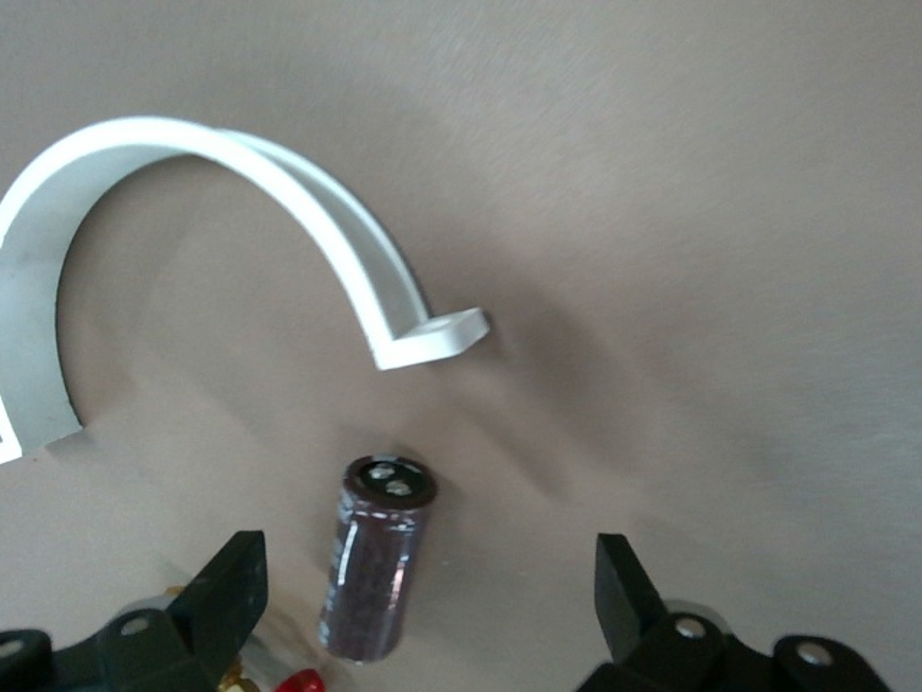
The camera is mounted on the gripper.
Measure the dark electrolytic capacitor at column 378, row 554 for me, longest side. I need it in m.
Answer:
0.067
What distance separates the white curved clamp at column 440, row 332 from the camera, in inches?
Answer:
5.8
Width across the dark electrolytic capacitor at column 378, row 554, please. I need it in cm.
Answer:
2.5
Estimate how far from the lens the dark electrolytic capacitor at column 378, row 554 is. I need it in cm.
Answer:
17.0
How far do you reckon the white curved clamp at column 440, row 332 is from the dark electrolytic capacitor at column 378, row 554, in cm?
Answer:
7.3
